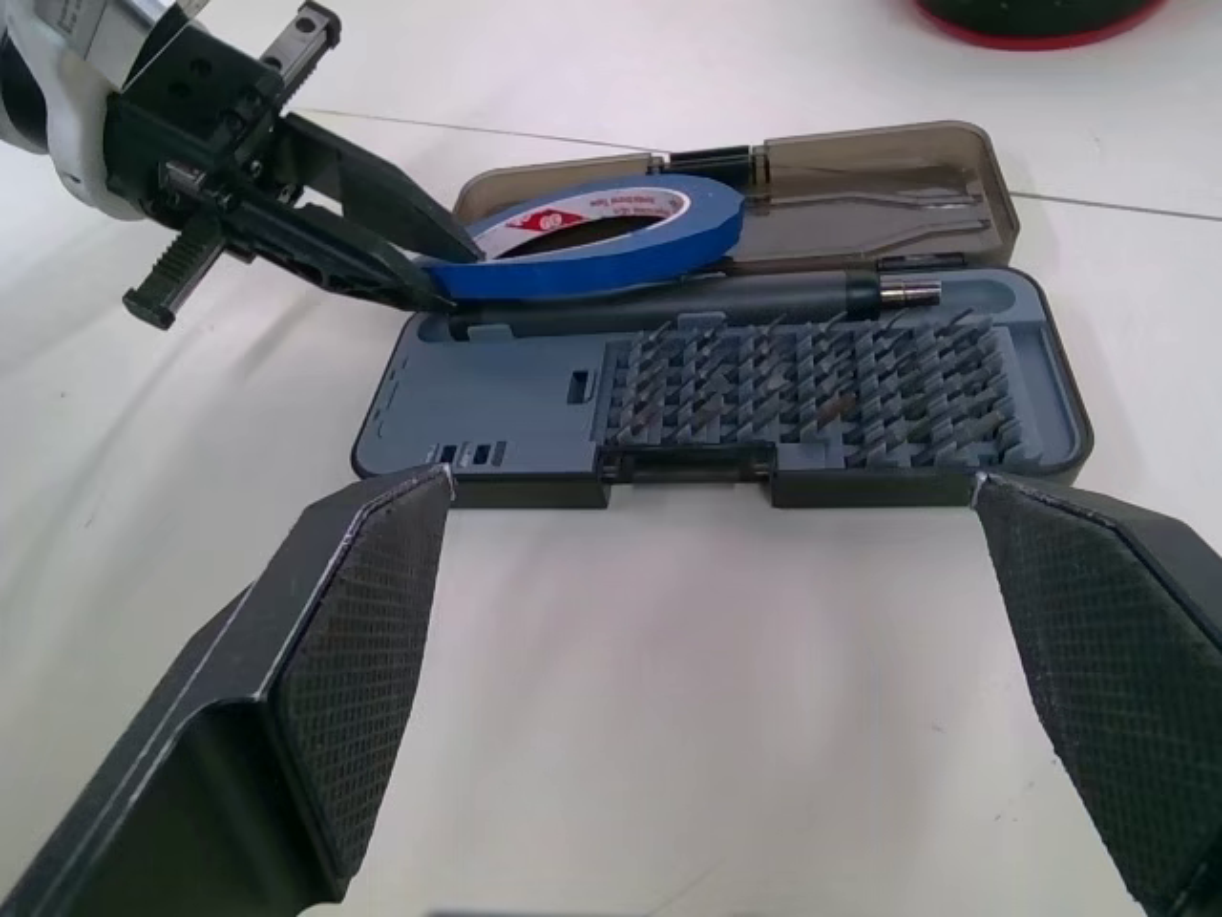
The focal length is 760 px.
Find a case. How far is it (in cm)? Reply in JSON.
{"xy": [884, 411], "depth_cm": 20.4}
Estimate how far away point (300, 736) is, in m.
0.060
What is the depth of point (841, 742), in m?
0.166
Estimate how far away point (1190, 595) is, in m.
0.064
